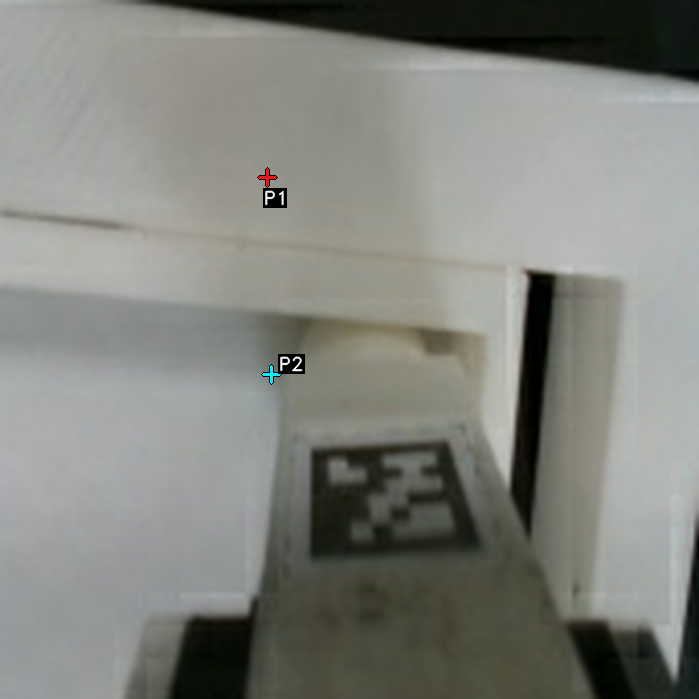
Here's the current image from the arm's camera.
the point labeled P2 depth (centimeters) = 14.2
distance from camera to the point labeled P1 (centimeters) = 10.9
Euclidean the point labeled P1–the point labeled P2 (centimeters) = 3.8
